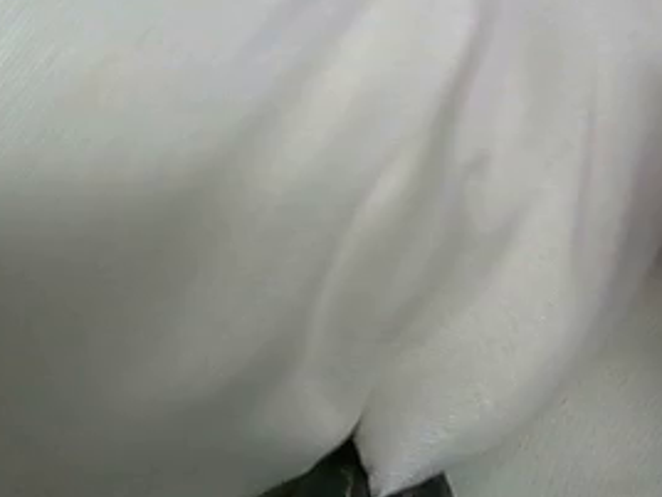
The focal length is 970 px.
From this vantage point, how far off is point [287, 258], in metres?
0.142 m.
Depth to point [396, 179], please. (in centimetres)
14.3 cm.
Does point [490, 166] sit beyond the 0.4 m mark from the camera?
No.
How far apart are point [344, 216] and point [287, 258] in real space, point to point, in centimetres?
1.0 cm.
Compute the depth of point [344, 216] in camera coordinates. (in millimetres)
142 mm.
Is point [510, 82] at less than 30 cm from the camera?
Yes.
